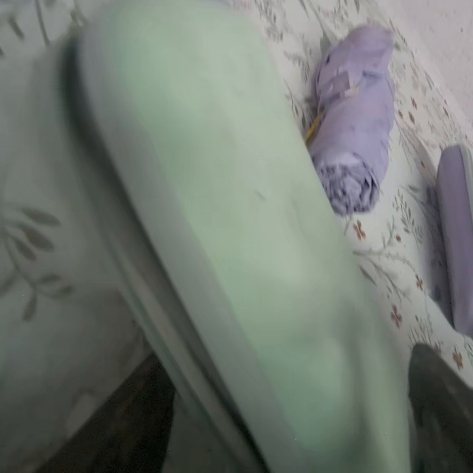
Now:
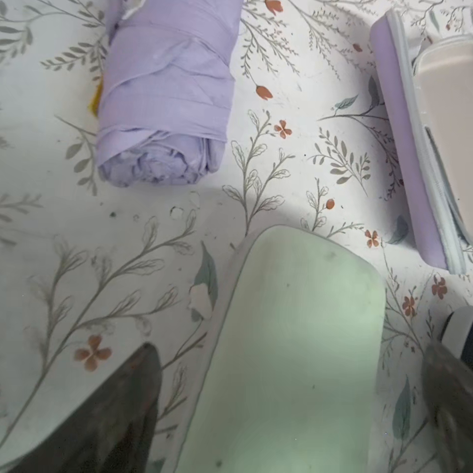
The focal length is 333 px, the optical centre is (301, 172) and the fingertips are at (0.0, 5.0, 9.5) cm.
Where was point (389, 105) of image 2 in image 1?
[449, 203]
